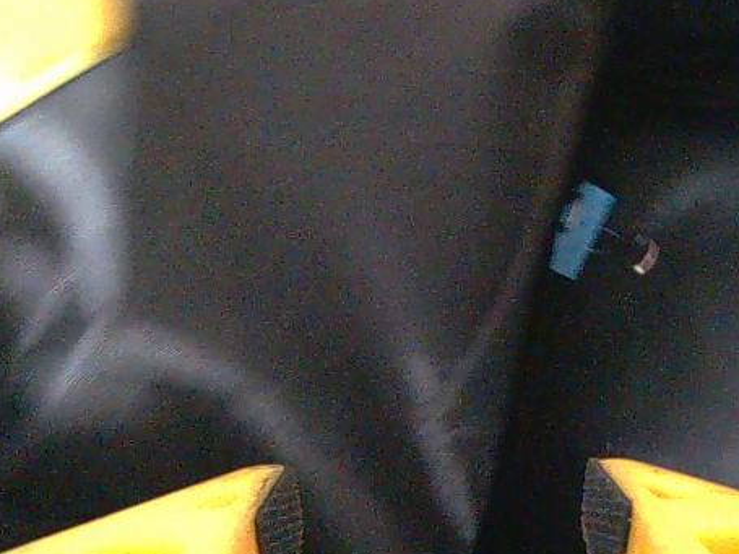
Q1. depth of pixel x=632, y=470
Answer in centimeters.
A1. 8.3

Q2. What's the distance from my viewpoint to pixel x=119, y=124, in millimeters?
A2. 132

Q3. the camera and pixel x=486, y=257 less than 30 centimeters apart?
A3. Yes

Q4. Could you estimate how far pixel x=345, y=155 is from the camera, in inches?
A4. 6.1

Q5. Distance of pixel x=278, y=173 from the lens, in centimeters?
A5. 15.2

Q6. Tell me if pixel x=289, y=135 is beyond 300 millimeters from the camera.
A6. No

